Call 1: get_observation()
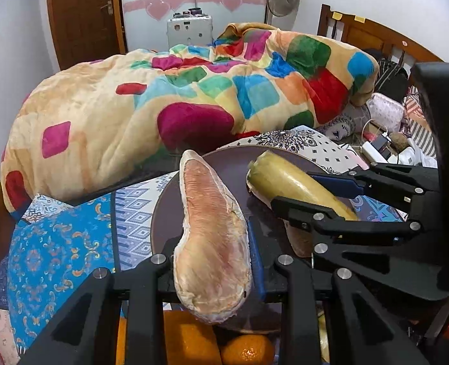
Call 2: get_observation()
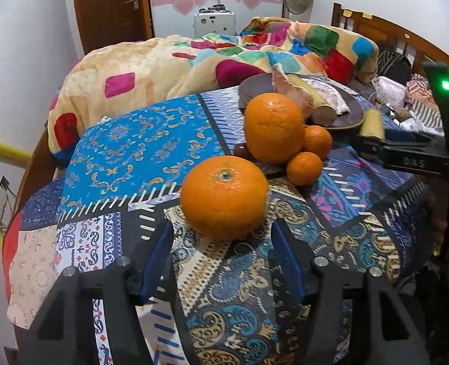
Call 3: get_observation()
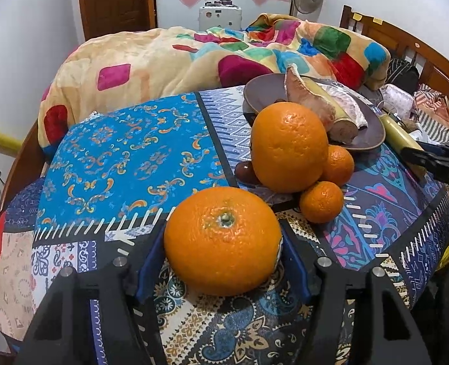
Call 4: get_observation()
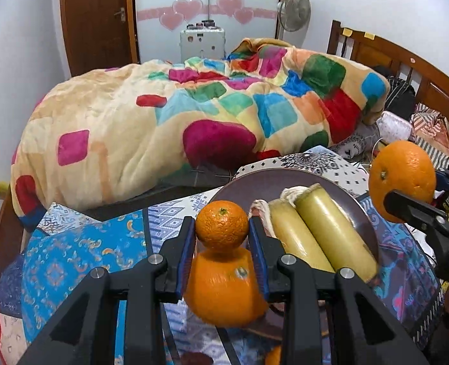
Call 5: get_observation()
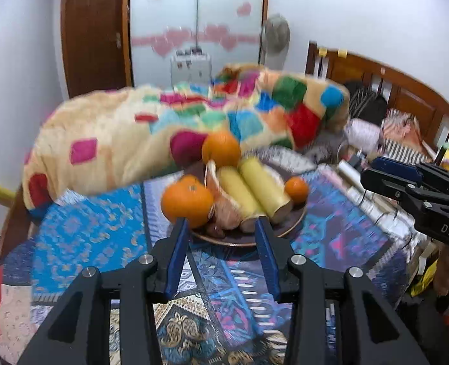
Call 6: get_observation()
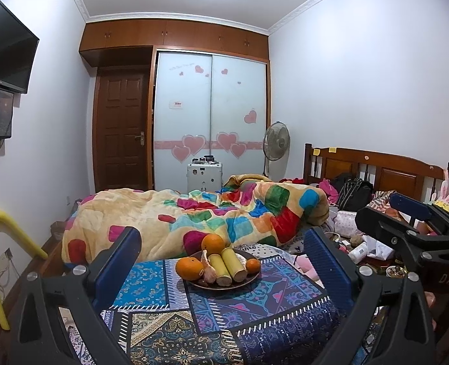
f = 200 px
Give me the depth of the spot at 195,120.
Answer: I'd say 223.6 centimetres.
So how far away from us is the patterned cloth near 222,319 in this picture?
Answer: About 30.9 centimetres.
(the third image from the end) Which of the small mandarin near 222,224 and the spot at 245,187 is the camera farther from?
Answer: The spot at 245,187, it's more distant.
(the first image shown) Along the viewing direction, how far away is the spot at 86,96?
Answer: I'd estimate 41.2 centimetres.
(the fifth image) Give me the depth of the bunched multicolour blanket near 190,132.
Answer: I'd say 48.6 centimetres.
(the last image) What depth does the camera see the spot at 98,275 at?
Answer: It's 6.8 centimetres away.
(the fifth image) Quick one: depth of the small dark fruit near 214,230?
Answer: It's about 22.6 centimetres away.
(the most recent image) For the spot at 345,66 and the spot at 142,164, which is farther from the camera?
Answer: The spot at 142,164.
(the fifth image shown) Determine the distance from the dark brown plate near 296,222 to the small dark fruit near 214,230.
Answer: I'd say 10.2 centimetres.
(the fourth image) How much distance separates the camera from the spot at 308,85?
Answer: Estimated at 56.5 centimetres.
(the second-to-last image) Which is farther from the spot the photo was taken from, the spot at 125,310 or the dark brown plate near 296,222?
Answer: Probably the dark brown plate near 296,222.
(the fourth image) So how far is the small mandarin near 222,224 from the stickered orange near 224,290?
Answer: I'd say 4.0 centimetres.
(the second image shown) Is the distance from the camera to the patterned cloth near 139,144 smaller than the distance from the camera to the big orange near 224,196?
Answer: Nope
